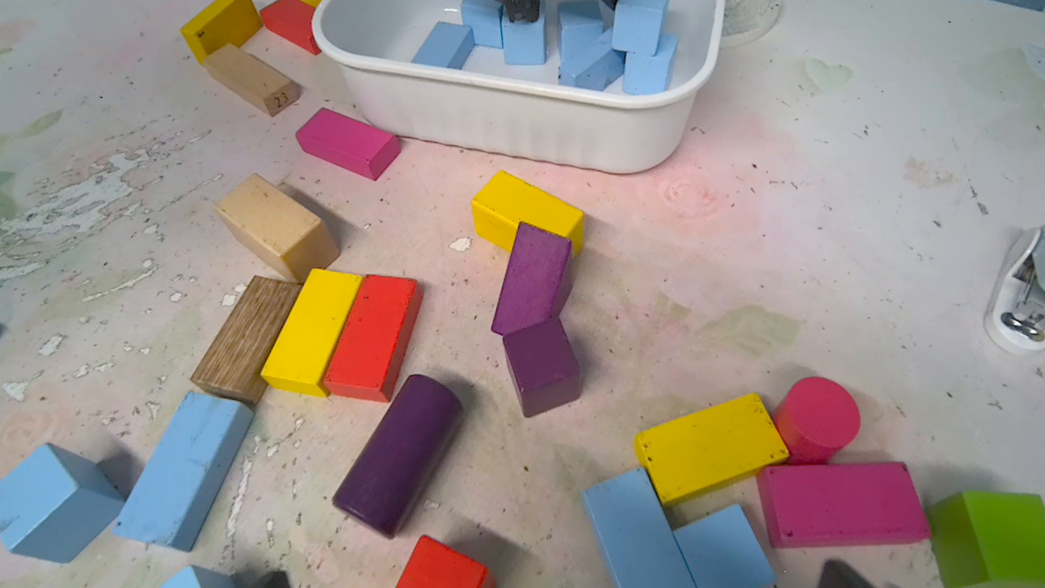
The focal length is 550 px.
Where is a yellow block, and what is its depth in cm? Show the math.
Position in the image: (709, 448)
Opposite edges: (648, 472), (774, 424)
Size in pixels = sqrt((774 - 648)^2 + (472 - 424)^2) = 135 px
True size ≈ 6.0 cm
Distance from the camera = focal length * true size / size in pixels = 550 * 6.0 / 135 = 24.4 cm
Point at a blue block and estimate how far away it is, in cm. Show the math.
Position in the image: (165, 512)
Opposite edges: (152, 456), (219, 487)
Size in pixels = sqrt((219 - 152)^2 + (487 - 456)^2) = 74 px
True size ≈ 3.3 cm
Distance from the camera = focal length * true size / size in pixels = 550 * 3.3 / 74 = 24.5 cm
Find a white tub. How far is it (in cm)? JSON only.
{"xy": [499, 107], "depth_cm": 31.8}
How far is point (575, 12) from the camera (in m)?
0.399
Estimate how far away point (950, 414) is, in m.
0.260
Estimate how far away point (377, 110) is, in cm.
34.7
